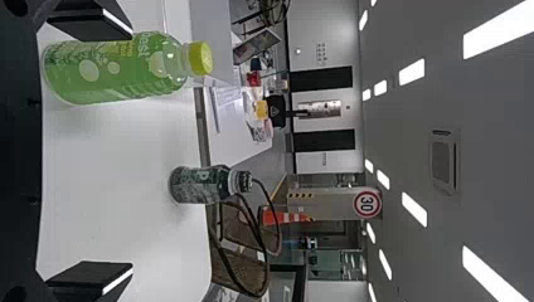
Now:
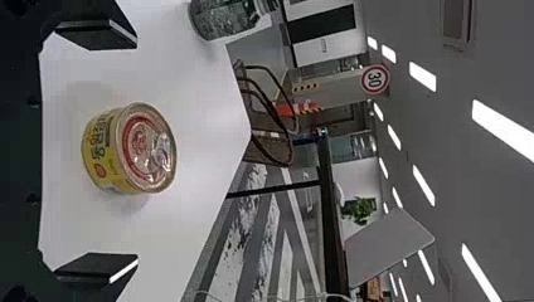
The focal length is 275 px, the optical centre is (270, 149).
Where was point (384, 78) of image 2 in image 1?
[376, 204]
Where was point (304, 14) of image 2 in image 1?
[309, 129]
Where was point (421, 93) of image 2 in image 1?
[413, 226]
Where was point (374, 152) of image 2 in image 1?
[364, 276]
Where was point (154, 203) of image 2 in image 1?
out of view
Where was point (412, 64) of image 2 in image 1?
[404, 195]
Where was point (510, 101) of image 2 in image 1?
[500, 257]
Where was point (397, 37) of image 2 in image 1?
[392, 166]
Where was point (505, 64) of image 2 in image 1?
[491, 218]
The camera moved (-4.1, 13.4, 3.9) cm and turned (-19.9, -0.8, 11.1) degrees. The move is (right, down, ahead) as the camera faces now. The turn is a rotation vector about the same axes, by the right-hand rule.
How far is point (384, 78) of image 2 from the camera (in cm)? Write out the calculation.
Match in image 1: (376, 204)
Lens distortion: small
Without the rotation = (376, 204) rotated by (19.9, 0.8, -11.1) degrees = (380, 86)
Disparity in y = 86 - 78 = 8 px, too small to triangulate
Depth by eye ~ 434.2 cm
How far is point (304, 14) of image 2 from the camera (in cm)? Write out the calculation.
Match in image 1: (309, 129)
Lens distortion: small
Without the rotation = (309, 129) rotated by (19.9, 0.8, -11.1) degrees = (302, 18)
Disparity in y = 18 - 14 = 4 px, too small to triangulate
Depth by eye ~ 757.4 cm
